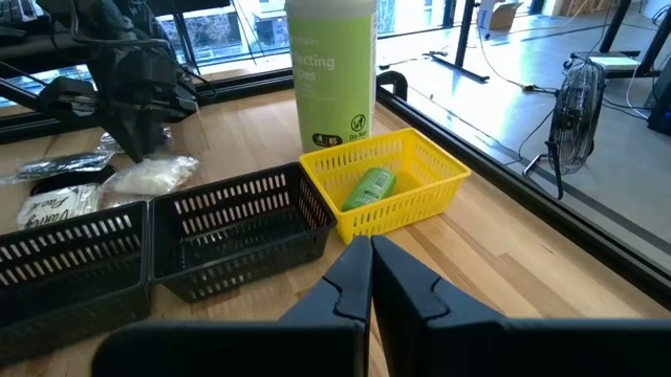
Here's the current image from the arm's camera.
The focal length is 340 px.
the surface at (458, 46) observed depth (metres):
3.3
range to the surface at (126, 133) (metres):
0.4
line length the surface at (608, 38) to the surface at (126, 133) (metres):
4.2
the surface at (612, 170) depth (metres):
1.9
